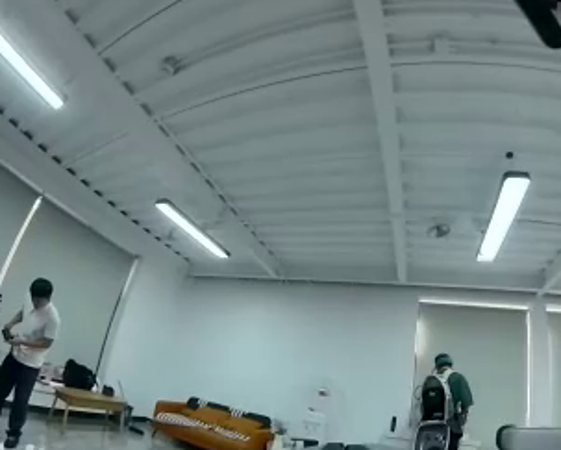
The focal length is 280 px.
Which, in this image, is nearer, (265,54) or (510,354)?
(265,54)

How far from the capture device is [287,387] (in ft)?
11.540

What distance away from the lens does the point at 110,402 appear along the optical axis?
3080mm

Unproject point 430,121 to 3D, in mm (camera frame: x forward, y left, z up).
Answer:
(1864, -1022, 801)

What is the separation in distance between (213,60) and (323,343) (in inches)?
137.69

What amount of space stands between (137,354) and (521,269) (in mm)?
6204

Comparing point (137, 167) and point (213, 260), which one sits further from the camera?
point (213, 260)

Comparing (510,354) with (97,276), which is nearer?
(510,354)

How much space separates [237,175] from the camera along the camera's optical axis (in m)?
2.998

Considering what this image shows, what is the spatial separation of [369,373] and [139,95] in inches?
155.27

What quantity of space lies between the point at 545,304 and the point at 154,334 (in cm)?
651.6

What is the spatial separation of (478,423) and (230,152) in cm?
426.8

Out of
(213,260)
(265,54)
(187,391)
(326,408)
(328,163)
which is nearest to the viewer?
(265,54)

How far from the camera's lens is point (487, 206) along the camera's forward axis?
2.255 m

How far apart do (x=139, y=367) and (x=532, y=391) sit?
6.213 m

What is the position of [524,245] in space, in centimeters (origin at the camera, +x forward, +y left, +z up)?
(249.4, -276.7, -6.1)

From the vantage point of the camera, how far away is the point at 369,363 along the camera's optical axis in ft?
10.734

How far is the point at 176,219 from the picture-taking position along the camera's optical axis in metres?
3.222

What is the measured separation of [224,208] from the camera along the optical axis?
11.467ft

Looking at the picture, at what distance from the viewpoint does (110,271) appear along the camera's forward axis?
4.435 m

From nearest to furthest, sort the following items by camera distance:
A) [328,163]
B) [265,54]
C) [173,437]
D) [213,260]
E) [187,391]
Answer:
[265,54], [328,163], [173,437], [187,391], [213,260]

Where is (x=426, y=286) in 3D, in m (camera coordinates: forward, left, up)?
(3.655, -2.128, -0.821)

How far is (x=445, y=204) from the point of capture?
2457 mm
